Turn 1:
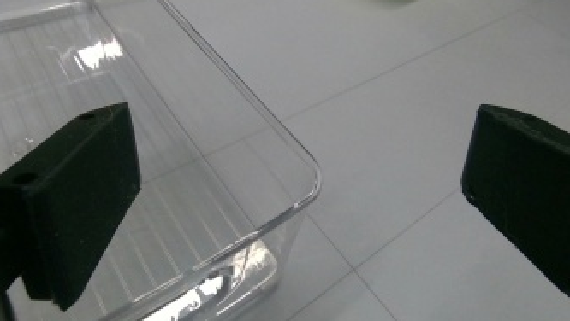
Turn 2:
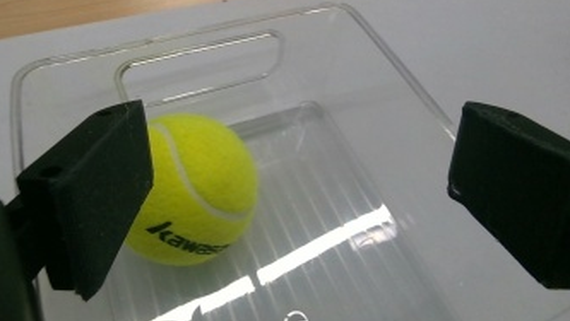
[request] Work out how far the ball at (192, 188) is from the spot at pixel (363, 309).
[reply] about 3.9 in
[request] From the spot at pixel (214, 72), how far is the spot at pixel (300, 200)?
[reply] about 4.4 in
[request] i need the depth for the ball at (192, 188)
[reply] about 5.6 in
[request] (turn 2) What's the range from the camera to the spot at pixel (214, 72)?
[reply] about 10.0 in
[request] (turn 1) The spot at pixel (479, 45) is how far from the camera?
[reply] about 11.9 in
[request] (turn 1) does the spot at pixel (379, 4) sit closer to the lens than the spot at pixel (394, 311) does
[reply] no
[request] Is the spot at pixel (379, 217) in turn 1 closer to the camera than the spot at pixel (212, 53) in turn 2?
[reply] yes
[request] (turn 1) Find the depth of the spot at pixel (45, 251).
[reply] about 2.5 in
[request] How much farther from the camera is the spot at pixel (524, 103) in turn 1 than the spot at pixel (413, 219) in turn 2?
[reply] 2.2 in
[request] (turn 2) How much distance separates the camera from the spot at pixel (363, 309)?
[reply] about 6.9 in
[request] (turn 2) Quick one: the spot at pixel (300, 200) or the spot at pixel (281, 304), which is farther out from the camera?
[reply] the spot at pixel (300, 200)
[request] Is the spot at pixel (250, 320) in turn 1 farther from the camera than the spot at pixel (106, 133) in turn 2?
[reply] yes
